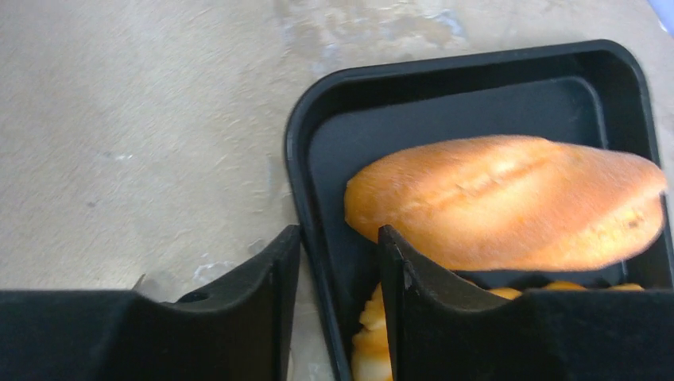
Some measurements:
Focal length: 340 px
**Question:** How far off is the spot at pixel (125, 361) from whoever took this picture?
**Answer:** About 3.4 cm

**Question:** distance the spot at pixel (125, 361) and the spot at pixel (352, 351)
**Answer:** About 15.2 cm

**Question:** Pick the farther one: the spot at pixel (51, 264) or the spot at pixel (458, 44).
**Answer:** The spot at pixel (458, 44)

